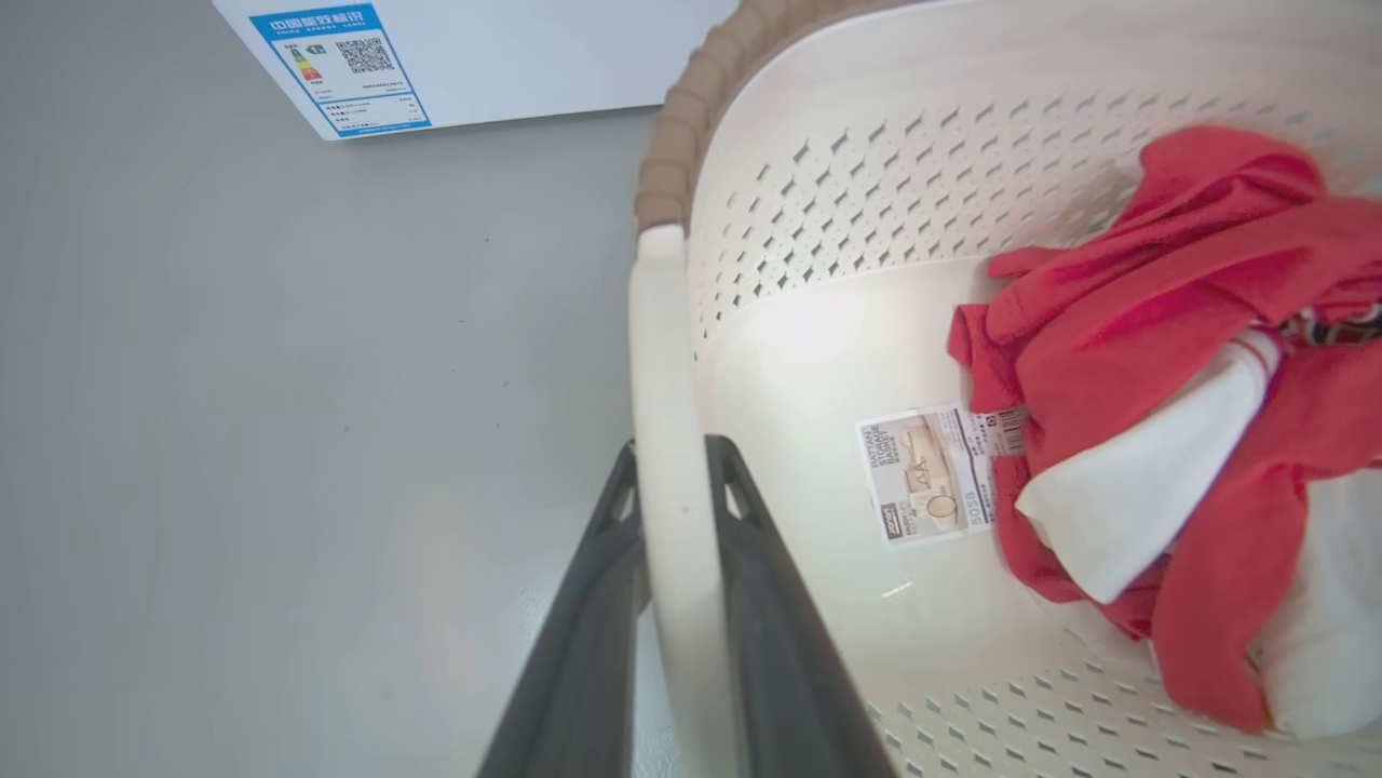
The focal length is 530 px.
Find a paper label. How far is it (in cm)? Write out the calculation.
Pixel: (933, 446)
Endpoints: (939, 407), (963, 536)
Span in the image = sqrt((963 - 939)^2 + (536 - 407)^2) = 131 px
Physical span: about 5.9 cm
Depth = focal length * physical span / span in the image = 530 * 5.9 / 131 = 23.9 cm
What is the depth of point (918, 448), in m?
0.24
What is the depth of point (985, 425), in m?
0.24
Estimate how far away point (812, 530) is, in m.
0.23
